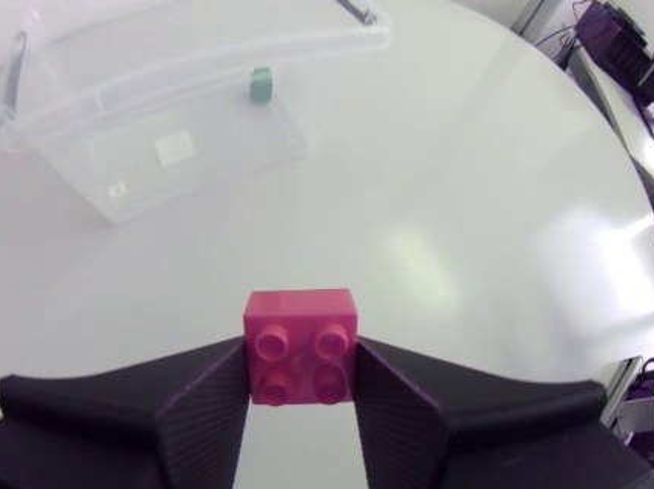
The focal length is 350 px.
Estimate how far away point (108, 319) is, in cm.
27.3
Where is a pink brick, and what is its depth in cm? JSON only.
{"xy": [302, 346], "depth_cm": 9.3}
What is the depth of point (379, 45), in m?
0.21
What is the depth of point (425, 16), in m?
0.57
